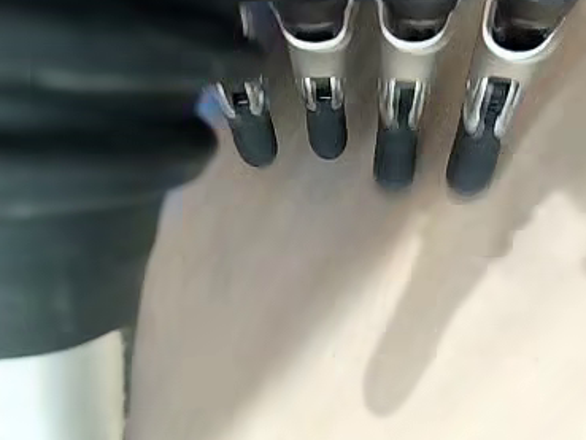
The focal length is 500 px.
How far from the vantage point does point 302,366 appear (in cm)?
21.5

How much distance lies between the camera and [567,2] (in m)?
0.09

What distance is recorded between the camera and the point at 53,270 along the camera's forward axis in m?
0.07

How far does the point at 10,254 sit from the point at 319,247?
0.16 metres

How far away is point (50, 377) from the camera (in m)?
0.08

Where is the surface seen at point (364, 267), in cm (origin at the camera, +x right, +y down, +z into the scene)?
(2.8, 1.9, 19.7)

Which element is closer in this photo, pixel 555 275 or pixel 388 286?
pixel 555 275

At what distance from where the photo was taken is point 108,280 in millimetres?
75

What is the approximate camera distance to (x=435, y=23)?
10.8 centimetres

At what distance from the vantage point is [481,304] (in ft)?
0.54

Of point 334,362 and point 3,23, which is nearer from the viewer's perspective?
point 3,23

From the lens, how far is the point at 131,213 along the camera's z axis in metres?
0.07

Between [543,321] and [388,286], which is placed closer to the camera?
[543,321]

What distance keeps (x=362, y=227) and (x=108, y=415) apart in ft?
0.41

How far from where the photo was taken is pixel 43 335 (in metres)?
0.08

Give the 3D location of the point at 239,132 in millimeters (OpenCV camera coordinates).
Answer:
(-17, -28, 163)

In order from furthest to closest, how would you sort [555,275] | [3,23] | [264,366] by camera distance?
[264,366] > [555,275] > [3,23]

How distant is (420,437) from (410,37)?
5.34 inches

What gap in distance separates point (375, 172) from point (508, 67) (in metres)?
0.07

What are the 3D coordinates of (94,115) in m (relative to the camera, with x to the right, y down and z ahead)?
(-0.021, -0.011, 0.056)

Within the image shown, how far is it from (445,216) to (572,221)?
0.134ft

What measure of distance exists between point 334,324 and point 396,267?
39 millimetres

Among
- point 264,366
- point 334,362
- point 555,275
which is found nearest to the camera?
point 555,275
